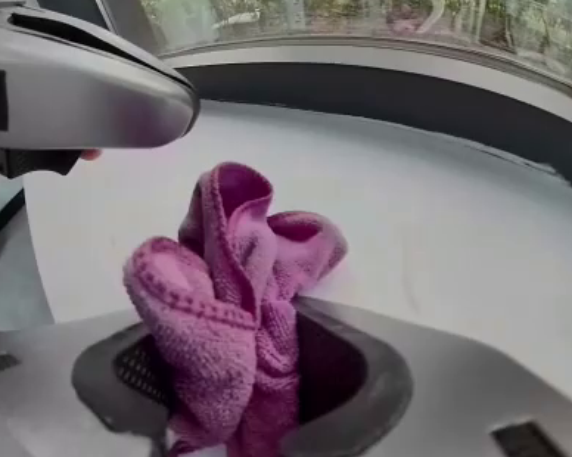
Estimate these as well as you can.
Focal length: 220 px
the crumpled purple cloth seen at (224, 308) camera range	0.063 m
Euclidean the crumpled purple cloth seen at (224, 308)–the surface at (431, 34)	0.288 m
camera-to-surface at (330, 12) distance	0.183 m
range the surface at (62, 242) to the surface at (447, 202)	0.340 m
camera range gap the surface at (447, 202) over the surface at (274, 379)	0.063 m
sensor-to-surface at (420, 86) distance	0.143 m
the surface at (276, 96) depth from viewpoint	0.217 m
